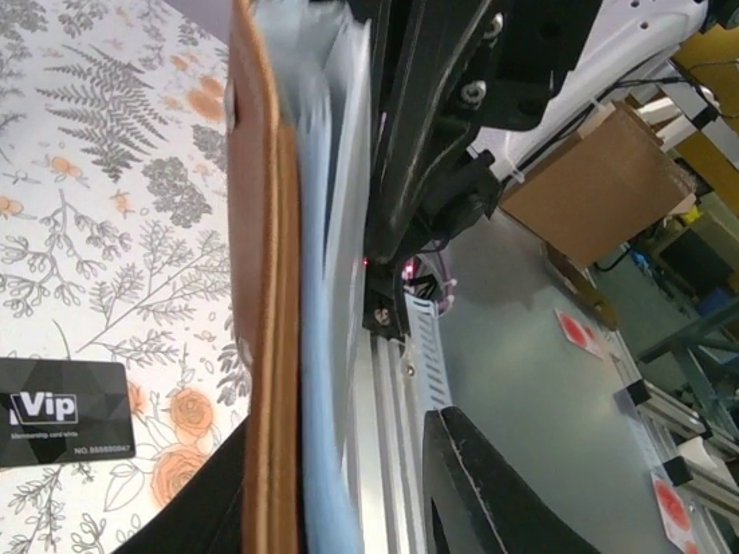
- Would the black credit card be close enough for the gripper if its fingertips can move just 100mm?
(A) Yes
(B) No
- B
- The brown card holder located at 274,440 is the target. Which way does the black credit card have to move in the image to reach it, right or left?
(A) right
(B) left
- A
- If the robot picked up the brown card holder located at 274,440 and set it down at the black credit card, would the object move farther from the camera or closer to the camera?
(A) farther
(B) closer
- A
